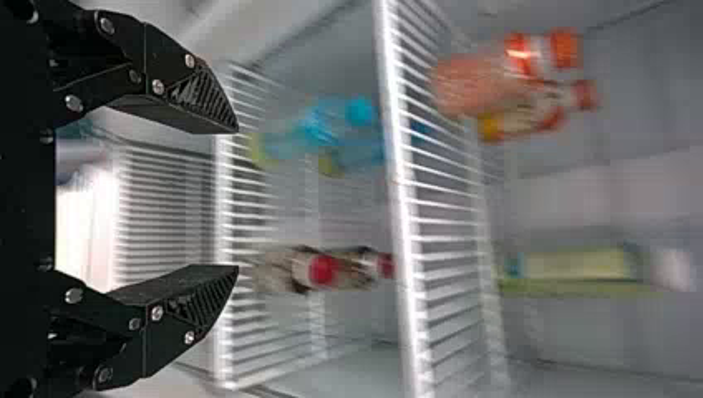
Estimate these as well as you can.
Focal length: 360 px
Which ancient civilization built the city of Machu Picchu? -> The Inca
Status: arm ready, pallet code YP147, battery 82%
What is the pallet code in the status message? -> YP147
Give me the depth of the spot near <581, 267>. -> 0.367 m.
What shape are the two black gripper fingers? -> They are long wedges that taper toward their tips.
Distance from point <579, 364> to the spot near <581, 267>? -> 0.208 m.
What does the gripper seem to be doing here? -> It seems to be reaching toward items on the shelves of a fridge or similar cabinet, perhaps to pick up or place one.
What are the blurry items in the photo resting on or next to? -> They are on or next to white wire racks.
